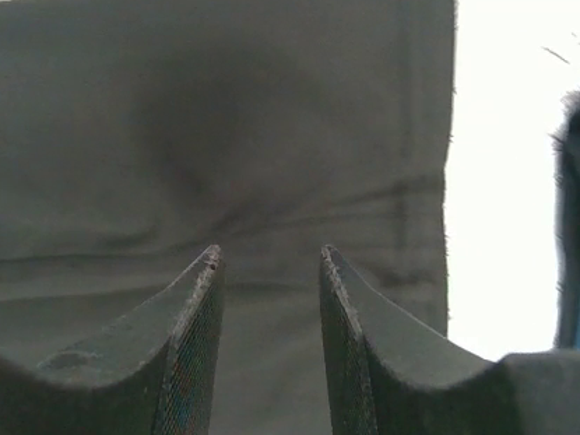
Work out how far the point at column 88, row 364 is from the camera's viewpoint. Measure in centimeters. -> 7.1 cm
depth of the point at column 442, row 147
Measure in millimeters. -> 216 mm
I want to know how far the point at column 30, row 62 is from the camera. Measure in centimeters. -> 19.0 cm
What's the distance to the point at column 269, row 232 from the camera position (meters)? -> 0.225 m
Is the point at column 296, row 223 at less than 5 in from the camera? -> no
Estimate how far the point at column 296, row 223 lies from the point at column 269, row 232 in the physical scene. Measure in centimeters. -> 1.2 cm
